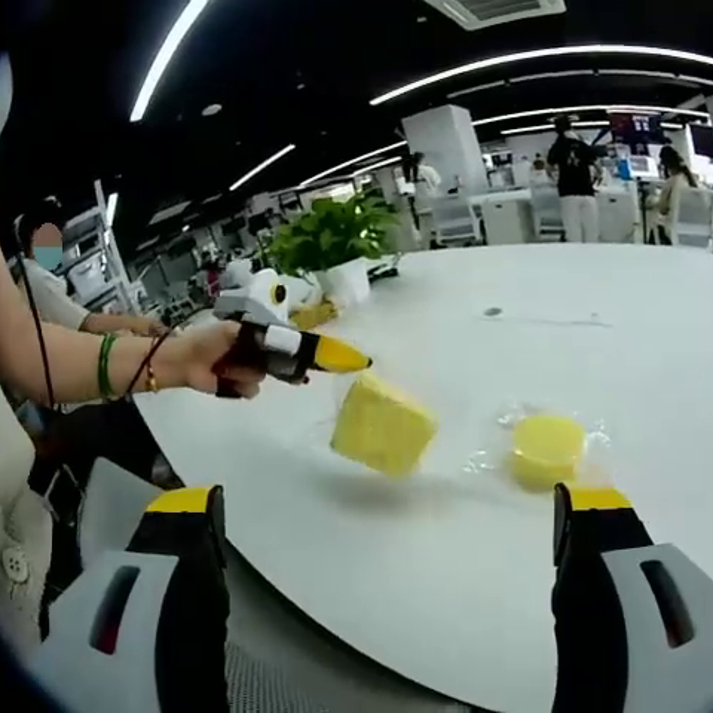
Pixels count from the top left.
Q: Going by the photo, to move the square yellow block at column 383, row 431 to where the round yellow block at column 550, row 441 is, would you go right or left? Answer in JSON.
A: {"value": "right"}
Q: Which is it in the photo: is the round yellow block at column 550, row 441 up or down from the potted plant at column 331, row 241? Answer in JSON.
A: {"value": "down"}
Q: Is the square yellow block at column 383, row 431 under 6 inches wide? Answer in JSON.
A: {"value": true}
